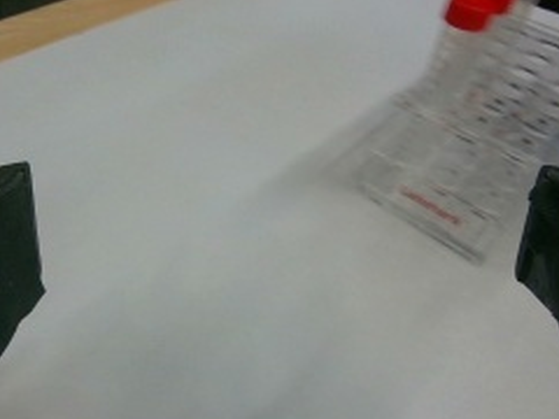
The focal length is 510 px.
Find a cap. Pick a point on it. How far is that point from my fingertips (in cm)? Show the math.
Where the fingertips would meet: at (273, 199), depth ~ 11.4 cm
Cap: at (469, 15), depth ~ 22.6 cm
Ahead = object depth - fingertip depth = 22.6 - 11.4 = 11.2 cm
Right of the fingertips ~ 9.8 cm
Down from the fingertips ~ -7.5 cm
Straight-line distance = sqrt(ahead**2 + right**2 + down**2) = sqrt(11.2**2 + 9.8**2 + (-7.5)**2) = 16.7 cm
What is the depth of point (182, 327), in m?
0.240
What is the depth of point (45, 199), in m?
0.291
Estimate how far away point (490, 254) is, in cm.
28.5
